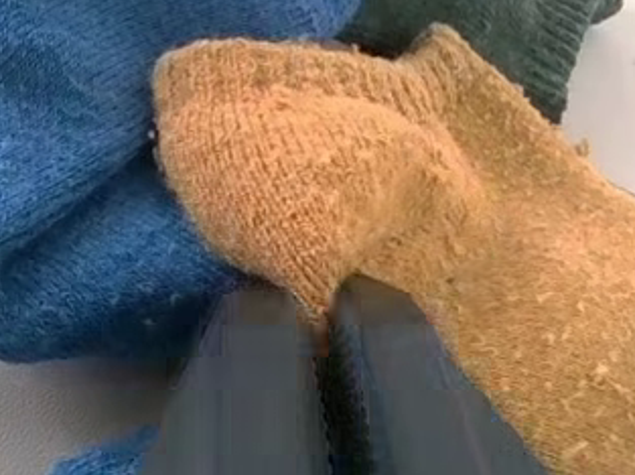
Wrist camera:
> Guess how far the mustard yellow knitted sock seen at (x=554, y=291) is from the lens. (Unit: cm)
It's about 11.8 cm away.
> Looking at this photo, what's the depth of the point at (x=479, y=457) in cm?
Maybe 6.6 cm.
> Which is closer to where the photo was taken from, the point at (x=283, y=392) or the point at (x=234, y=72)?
The point at (x=283, y=392) is the nearer one.
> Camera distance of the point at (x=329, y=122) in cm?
Depth: 10.2 cm.
